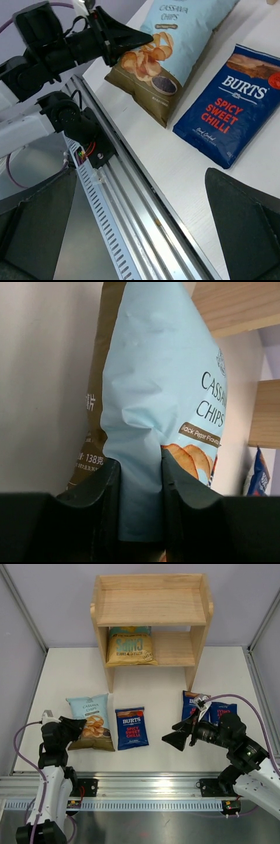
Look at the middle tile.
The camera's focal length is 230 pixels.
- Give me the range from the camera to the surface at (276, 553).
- 2.9cm
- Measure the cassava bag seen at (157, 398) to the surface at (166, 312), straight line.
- 4.8cm
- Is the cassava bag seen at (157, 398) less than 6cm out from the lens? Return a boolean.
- false
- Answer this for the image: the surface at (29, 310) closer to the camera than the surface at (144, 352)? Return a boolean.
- false
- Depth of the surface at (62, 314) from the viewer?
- 19.0cm
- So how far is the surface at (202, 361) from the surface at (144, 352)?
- 4.5cm
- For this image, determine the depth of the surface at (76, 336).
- 20.0cm
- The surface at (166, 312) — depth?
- 12.4cm
